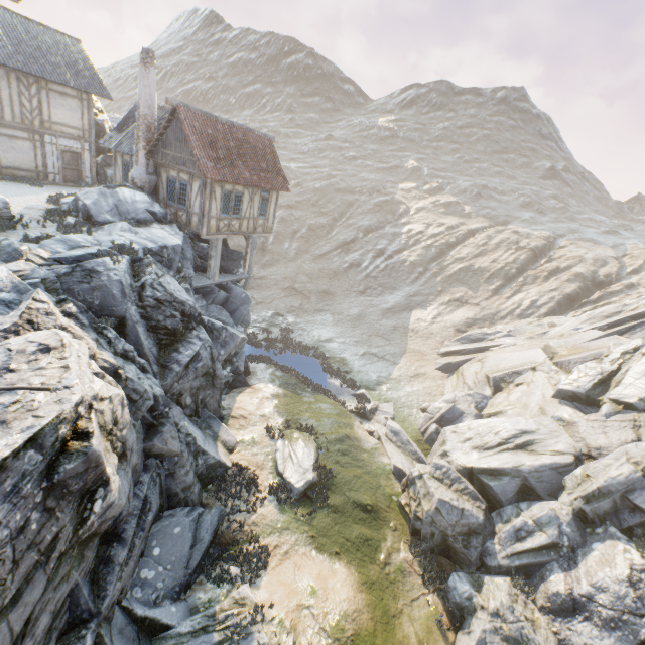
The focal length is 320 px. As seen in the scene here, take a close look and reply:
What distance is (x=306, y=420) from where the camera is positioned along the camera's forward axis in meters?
18.7

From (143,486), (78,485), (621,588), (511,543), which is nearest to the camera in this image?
(78,485)

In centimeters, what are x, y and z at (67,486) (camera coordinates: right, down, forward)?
(-394, 253, 498)

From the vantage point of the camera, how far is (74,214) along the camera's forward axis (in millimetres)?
14891

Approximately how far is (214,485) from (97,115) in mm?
29401

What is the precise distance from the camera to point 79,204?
581 inches

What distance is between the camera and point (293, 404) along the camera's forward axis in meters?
20.3

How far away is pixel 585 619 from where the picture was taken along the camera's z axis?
1005cm

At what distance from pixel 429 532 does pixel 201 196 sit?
1925cm

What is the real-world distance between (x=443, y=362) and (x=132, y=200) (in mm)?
25321

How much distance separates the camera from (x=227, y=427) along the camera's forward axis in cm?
1480

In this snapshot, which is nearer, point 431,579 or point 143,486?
point 143,486

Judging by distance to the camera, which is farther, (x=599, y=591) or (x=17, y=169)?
(x=17, y=169)

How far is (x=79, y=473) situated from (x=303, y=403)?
16.2 m

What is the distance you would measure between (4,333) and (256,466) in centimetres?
1061

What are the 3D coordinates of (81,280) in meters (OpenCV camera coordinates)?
(-7.40, -1.28, 9.88)

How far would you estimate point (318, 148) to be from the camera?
72625 mm

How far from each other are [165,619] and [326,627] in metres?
4.44

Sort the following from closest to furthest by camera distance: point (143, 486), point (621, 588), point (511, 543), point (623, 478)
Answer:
point (143, 486) → point (621, 588) → point (623, 478) → point (511, 543)

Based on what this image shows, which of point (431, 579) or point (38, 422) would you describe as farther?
point (431, 579)

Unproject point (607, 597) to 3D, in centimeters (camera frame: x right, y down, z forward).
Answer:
(890, 858, 1008)

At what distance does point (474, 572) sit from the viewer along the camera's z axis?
13.0 meters

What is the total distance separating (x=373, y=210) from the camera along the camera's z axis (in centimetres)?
5241
